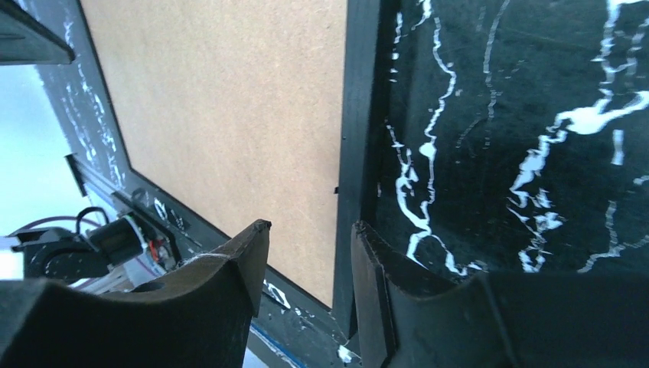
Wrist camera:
pixel (34,178) depth from viewpoint - 63 cm
pixel (187,167) or pixel (356,323) farther away - Pixel (187,167)
measured distance pixel (55,273) to pixel (356,323) - 39 cm
distance from camera to pixel (407,95) - 14 cm
d_depth(pixel (245,206), pixel (578,188)) - 14 cm
depth to pixel (55,273) - 40 cm
